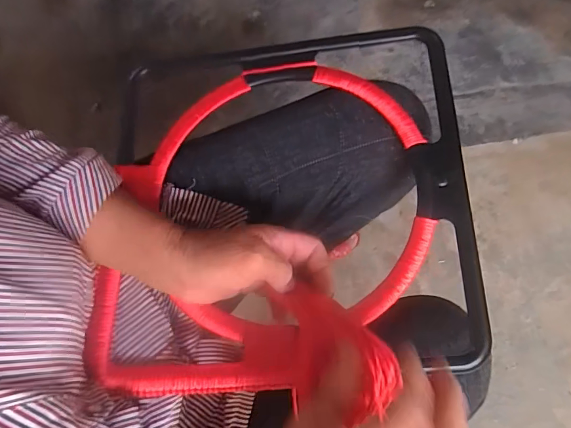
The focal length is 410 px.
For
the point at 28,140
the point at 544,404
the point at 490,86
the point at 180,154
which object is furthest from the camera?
the point at 490,86

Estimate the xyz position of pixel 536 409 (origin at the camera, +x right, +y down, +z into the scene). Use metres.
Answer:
(0.448, 0.348, 0.714)

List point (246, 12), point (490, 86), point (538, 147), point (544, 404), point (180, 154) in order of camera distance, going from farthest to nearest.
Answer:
point (246, 12)
point (490, 86)
point (538, 147)
point (544, 404)
point (180, 154)

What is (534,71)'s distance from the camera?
101.6 centimetres

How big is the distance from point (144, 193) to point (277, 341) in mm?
186

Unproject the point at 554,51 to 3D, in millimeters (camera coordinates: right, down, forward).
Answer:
(689, -415, 1031)

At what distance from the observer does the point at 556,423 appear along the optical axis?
70.9cm

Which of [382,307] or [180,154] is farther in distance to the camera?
[180,154]

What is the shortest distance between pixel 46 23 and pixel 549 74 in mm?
1254

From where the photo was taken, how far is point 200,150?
40.2cm

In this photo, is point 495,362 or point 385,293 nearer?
point 385,293

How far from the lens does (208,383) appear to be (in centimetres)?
32.9

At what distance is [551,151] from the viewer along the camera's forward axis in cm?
86.6

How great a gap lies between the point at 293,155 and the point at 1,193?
0.235 meters

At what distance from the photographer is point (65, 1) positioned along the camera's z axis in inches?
42.34

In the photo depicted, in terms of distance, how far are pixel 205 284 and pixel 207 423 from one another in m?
0.131

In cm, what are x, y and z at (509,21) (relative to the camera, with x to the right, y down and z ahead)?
(59.4, -50.8, 107.3)

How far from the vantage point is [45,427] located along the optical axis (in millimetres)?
246

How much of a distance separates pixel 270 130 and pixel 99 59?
834 millimetres

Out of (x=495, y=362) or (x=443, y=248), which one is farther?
(x=443, y=248)

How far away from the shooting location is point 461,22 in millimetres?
1078

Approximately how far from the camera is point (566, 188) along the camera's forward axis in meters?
0.841

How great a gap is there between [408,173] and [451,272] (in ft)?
1.603
